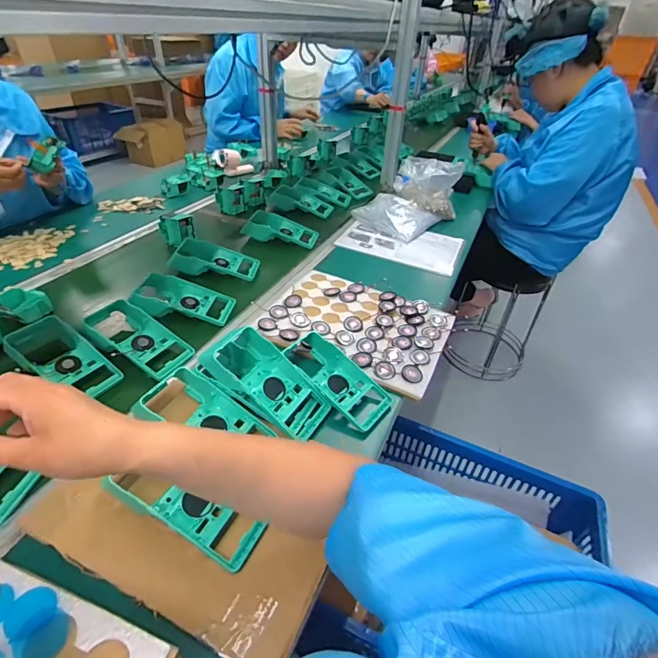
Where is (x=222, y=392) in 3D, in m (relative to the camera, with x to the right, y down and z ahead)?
(-0.147, 0.088, 0.546)

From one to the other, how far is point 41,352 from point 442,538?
686 millimetres

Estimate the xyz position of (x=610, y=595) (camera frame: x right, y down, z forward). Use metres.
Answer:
(0.147, 0.139, 0.206)

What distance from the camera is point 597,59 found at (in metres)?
1.165

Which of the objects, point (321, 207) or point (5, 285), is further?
point (321, 207)

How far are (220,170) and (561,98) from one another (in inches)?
46.87

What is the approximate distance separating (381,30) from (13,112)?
95.8cm

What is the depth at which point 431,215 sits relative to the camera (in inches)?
46.14

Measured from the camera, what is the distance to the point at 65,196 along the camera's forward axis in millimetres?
1140

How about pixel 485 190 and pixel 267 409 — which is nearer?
pixel 267 409

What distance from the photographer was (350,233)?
110.4 centimetres

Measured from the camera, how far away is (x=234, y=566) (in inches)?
16.09

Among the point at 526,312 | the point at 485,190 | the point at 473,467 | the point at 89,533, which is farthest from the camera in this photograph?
the point at 526,312

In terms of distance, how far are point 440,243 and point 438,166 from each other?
23.6 centimetres

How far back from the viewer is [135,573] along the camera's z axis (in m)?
0.411

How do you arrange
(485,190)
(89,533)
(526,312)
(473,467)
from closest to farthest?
(89,533), (473,467), (485,190), (526,312)

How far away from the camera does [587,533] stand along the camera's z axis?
2.840 feet

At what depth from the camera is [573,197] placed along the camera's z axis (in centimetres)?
123.1

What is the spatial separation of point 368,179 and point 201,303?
95.6 cm

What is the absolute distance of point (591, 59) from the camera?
117.1 centimetres

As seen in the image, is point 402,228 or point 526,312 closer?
point 402,228

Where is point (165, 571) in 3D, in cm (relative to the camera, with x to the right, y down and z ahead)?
(-17.4, 25.8, 41.9)

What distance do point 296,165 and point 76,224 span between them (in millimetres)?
768
